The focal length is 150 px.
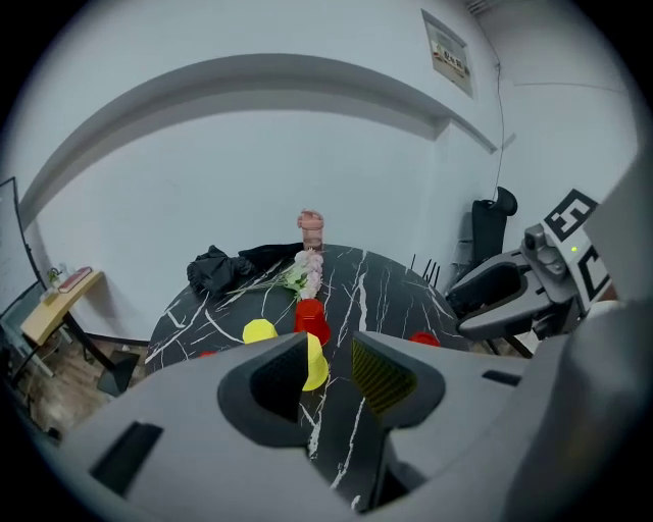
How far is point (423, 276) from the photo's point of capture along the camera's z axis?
95.1 centimetres

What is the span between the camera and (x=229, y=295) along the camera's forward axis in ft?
1.257

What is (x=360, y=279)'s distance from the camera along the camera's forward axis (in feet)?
1.554

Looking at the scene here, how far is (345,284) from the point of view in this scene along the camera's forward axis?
1.470 feet

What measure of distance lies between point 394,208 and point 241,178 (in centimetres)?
77.9

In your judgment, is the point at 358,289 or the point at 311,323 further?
the point at 358,289

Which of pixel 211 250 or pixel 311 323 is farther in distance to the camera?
pixel 211 250

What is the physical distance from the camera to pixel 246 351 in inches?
2.89

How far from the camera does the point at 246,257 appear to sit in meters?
0.476

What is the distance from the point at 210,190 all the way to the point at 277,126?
37.6 cm

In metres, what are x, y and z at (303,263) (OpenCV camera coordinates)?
(-0.066, 0.015, 0.401)

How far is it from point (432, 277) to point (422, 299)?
0.603 meters

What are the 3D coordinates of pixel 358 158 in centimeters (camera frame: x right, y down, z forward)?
(14.1, -46.7, 64.0)

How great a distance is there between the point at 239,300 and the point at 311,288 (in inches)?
7.91

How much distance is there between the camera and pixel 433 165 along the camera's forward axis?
2.462ft

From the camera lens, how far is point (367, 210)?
77.0 centimetres

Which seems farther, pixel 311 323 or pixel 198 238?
pixel 198 238
